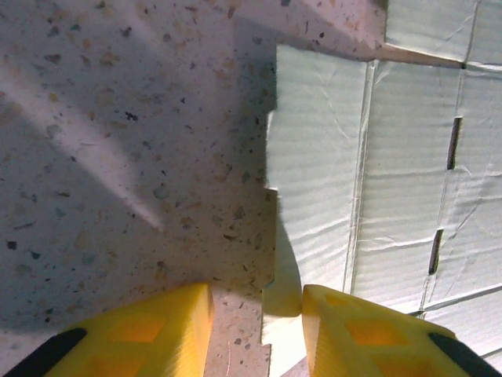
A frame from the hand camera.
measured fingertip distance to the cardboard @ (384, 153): 7 cm
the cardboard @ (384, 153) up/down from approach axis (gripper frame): up by 4 cm
